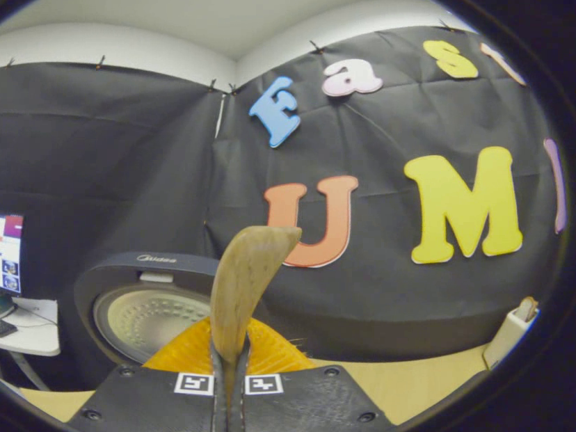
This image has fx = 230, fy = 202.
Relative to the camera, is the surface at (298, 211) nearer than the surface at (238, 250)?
No
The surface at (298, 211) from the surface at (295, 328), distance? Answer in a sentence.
It comes to 45.0 centimeters.
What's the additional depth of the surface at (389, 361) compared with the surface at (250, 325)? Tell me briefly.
Approximately 38.2 centimeters.
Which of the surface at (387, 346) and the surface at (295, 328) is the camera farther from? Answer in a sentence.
The surface at (295, 328) is the farther one.
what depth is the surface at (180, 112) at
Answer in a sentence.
It's roughly 98.1 centimeters from the lens.
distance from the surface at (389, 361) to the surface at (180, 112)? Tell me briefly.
Roughly 146.4 centimeters in a straight line.
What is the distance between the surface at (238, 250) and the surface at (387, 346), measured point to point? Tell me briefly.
Around 66.5 centimeters.
